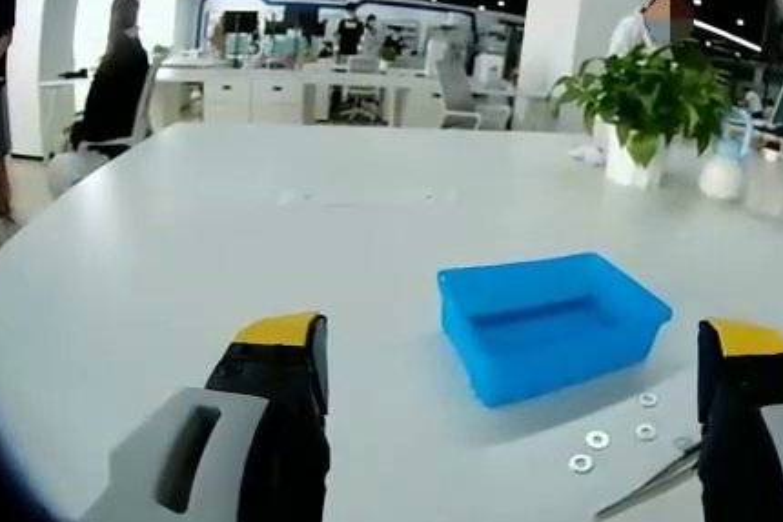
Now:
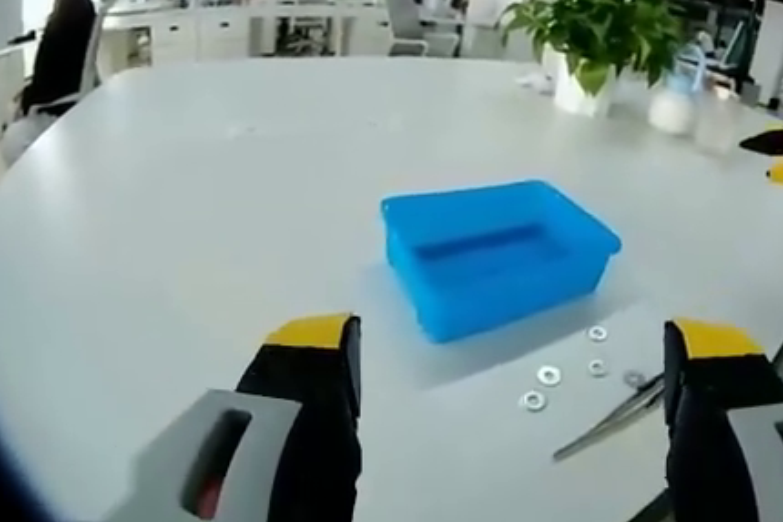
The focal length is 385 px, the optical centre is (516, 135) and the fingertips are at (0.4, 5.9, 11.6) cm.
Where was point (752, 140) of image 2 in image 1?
out of view
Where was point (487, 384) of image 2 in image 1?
[537, 447]
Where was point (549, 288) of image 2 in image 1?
[600, 356]
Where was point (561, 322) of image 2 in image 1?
[612, 389]
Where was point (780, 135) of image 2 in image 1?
out of view
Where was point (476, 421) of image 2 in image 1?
[523, 480]
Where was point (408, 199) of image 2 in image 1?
[465, 271]
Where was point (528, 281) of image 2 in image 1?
[581, 349]
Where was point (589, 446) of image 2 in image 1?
[634, 505]
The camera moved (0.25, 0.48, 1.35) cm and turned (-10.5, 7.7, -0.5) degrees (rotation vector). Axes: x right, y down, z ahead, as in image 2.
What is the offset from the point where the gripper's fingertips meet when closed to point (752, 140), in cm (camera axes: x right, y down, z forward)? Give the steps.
Match in image 1: out of view, so can't triangulate
Depth ≈ 27.3 cm
Right of the camera ≈ 19.3 cm
Down from the camera ≈ 0.5 cm
From the fingertips = (right, down, depth) - fingertips = (19.3, 0.5, 27.3) - (0.4, 5.9, 11.6) = (18.9, -5.4, 15.7) cm
Between the fingers? no
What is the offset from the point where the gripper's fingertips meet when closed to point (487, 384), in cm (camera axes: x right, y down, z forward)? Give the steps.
Match in image 1: (537, 447)
Lens distortion: too large to triangulate
Depth ≈ 20.9 cm
Right of the camera ≈ -1.9 cm
Down from the camera ≈ 16.0 cm
From the fingertips = (right, down, depth) - fingertips = (-1.9, 16.0, 20.9) - (0.4, 5.9, 11.6) = (-2.3, 10.1, 9.3) cm
Between the fingers? no
